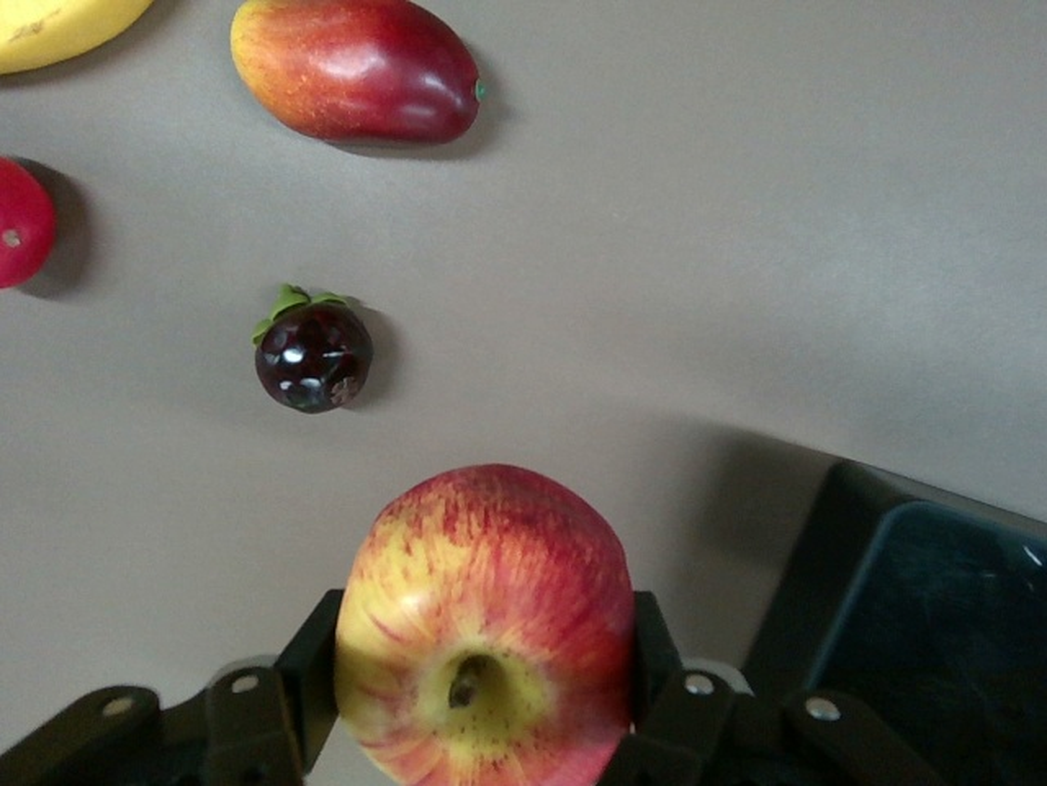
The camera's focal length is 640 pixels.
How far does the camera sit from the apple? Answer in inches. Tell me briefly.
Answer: 5.0 in, roughly.
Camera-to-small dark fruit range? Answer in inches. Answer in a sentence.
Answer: It's 12.7 in away.
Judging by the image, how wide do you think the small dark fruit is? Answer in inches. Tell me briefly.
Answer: Best guess: 2.3 in.
